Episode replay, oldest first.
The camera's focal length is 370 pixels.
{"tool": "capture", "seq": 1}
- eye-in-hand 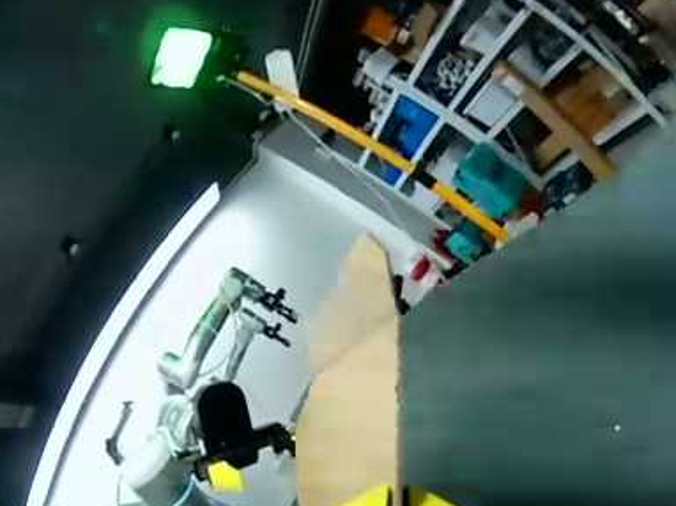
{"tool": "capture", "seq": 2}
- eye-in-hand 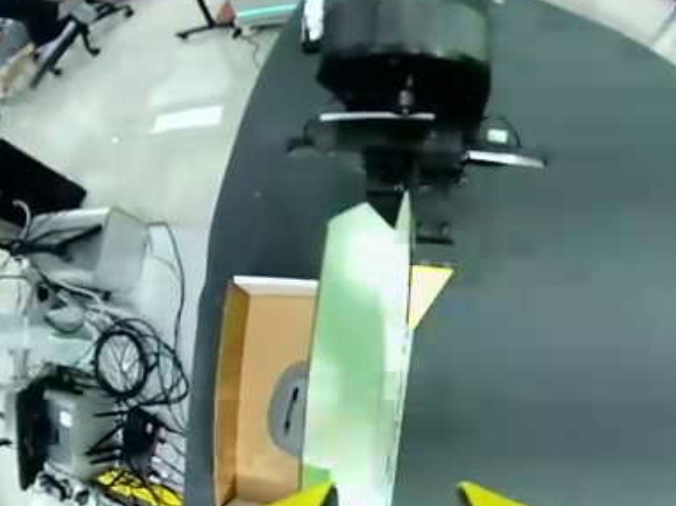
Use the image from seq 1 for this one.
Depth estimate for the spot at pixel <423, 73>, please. 100.1in
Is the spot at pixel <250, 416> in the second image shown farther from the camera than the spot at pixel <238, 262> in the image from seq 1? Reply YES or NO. NO
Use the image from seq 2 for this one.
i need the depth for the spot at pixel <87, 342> 38.1in
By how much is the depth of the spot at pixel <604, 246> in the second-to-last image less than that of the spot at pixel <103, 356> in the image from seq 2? 29.1in
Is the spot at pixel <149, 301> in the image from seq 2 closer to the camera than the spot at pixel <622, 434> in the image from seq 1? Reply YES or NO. NO
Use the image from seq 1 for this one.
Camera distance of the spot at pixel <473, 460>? 9.2in
